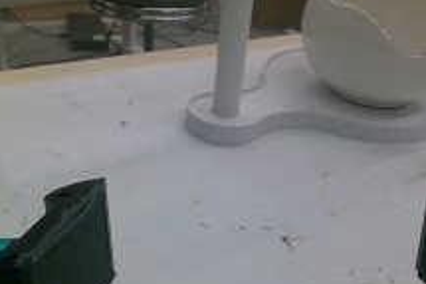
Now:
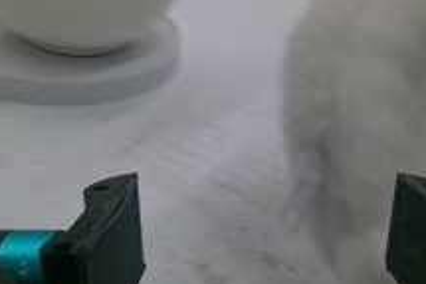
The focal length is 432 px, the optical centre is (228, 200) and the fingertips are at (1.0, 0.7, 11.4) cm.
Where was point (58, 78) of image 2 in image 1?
[361, 121]
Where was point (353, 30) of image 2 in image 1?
out of view
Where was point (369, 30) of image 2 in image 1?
out of view
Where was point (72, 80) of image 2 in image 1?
[372, 124]
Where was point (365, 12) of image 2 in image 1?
out of view
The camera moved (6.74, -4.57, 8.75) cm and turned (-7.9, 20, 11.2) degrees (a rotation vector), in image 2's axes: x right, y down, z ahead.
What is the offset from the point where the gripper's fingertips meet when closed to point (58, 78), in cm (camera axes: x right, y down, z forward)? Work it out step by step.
Same point in image 1: (361, 121)
Lens distortion: small
Without the rotation = (361, 121) rotated by (7.9, -20, -11.2) degrees = (185, 52)
Shift in x = 185 - 58 = 127 px
Pixels from centre = 185 - 228 = -43 px
Depth = (focal length * move right - pixels from centre * move ahead) / shift = (432 * 6.74 - (-43) * 8.75) / 127 = (2911.68 - (-376.25)) / 127 = 3287.93 / 127 = 25.9 cm
Right of the camera = (x - centre x) * depth / focal length = (58 - 228) * 25.9 / 432 = -10.2 cm
Down from the camera = (y - centre y) * depth / focal length = (78 - 200) * 25.9 / 432 = -7.3 cm
Offset = (right, down, depth) - fingertips = (-10.2, -7.3, 25.9) - (1.0, 0.7, 11.4) = (-11.2, -8.0, 14.5) cm
Is that point where the fingertips would close? no
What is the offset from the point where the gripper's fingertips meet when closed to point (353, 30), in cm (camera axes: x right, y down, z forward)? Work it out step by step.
Same point in image 1: out of view, so can't triangulate
Depth ~ 15.0 cm
Right of the camera = (x - centre x) * depth / focal length = (353 - 228) * 15.0 / 432 = 4.3 cm
Down from the camera = (y - centre y) * depth / focal length = (30 - 200) * 15.0 / 432 = -5.9 cm
Offset = (right, down, depth) - fingertips = (4.3, -5.9, 15.0) - (1.0, 0.7, 11.4) = (3.3, -6.6, 3.6) cm
Is that point where the fingertips would close? no
